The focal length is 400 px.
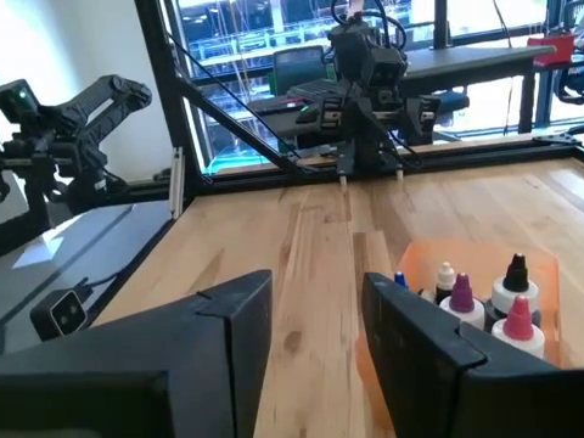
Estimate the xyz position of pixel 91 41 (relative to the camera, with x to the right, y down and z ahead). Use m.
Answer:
(-1.555, -1.374, 3.010)

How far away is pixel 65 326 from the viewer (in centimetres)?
41.5

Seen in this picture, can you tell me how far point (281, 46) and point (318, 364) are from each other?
10.877ft

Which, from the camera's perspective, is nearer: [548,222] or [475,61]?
[548,222]

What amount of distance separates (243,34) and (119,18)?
0.95m

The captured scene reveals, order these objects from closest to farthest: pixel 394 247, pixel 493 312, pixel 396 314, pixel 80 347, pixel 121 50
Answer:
1. pixel 80 347
2. pixel 396 314
3. pixel 493 312
4. pixel 394 247
5. pixel 121 50

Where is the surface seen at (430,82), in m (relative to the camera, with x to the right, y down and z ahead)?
(0.345, -0.343, 0.989)

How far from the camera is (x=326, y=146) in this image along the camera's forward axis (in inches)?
38.64

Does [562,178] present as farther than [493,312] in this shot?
Yes

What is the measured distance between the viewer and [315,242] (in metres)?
0.56

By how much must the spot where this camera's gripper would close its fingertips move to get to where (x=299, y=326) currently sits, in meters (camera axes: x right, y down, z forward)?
(-0.001, 0.091, 0.292)

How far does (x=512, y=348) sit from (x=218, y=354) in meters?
0.05

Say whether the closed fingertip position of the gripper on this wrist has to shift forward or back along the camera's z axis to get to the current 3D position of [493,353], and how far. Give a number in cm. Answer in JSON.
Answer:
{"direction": "back", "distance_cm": 4.6}

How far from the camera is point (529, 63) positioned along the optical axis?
3.359 ft

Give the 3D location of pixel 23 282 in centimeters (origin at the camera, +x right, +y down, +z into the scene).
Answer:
(-163.8, 38.9, 235.5)

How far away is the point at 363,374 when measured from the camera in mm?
336

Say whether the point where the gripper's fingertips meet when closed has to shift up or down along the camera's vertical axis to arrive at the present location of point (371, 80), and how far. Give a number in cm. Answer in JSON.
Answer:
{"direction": "up", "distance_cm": 22.1}

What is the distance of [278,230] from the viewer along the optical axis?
610 mm

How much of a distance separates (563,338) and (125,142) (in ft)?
12.37

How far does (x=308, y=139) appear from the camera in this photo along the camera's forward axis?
97.3 cm

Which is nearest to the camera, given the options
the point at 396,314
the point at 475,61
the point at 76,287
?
the point at 396,314

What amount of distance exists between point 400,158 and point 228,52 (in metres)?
2.96

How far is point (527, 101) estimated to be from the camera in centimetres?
237.6

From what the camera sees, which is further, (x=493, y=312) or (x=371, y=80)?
(x=371, y=80)

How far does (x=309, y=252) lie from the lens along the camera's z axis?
1.753 feet

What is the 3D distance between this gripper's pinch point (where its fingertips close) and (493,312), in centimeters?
19.9

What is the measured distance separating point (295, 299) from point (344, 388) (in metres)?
0.14
